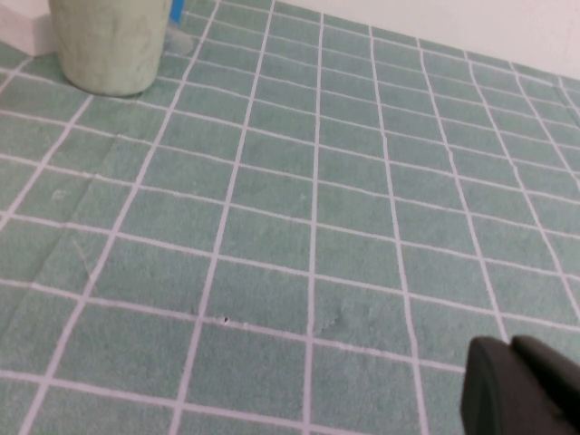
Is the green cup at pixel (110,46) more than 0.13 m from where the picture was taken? yes
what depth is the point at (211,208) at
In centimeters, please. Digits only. 29.1
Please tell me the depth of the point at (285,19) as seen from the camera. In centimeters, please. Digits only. 51.4
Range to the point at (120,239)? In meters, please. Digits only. 0.259
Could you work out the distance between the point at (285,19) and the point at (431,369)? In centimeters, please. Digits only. 37.8
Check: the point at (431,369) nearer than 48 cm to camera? yes
